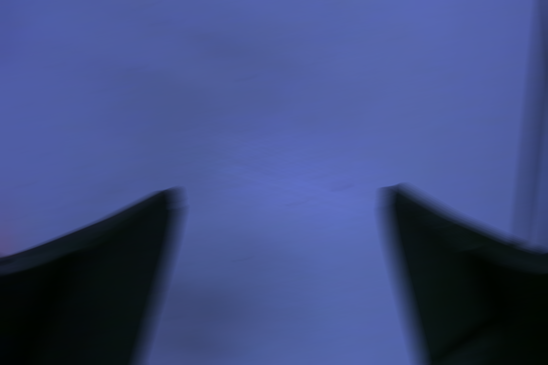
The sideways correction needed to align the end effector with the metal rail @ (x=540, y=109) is 26.9 centimetres to the right.
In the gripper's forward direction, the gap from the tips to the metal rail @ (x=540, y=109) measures 19.3 centimetres.
